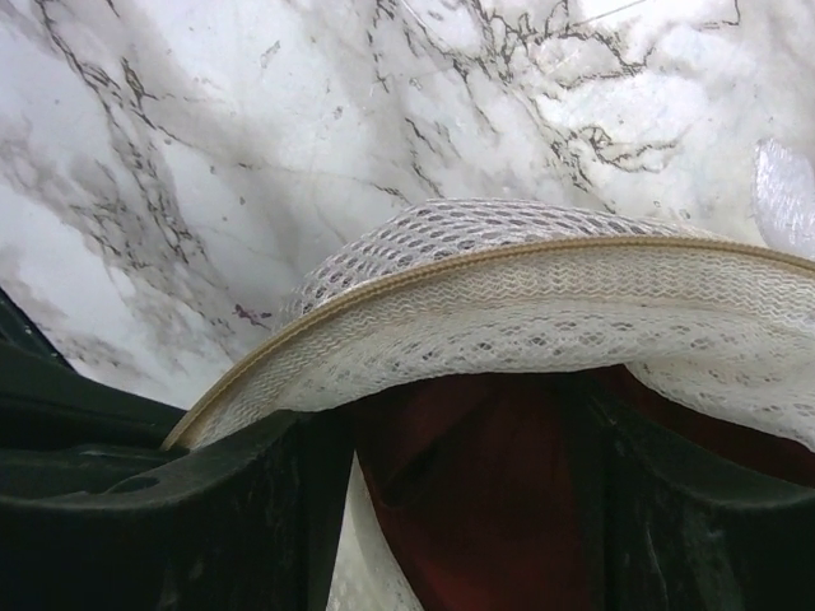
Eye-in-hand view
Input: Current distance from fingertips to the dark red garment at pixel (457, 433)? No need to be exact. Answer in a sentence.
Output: The gap between the jaw tips and the dark red garment at pixel (457, 433) is about 2 cm.
